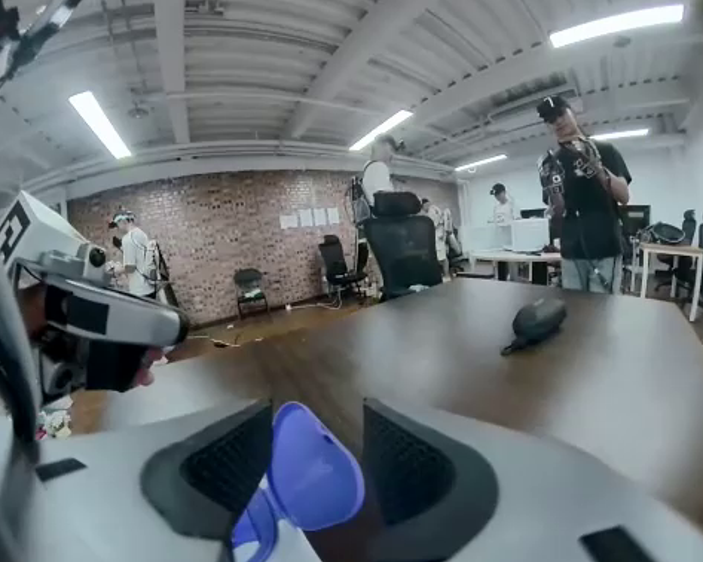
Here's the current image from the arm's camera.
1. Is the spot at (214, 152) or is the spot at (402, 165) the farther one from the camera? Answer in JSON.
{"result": "spot at (402, 165)"}
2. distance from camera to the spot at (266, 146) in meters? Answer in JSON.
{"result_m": 2.97}
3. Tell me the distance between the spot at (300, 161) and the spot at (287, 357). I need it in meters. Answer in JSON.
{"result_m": 4.00}
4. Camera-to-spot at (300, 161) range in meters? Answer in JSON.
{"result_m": 3.63}
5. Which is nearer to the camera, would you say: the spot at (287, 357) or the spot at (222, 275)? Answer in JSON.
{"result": "spot at (287, 357)"}
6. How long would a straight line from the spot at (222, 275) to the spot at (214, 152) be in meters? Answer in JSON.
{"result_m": 1.90}
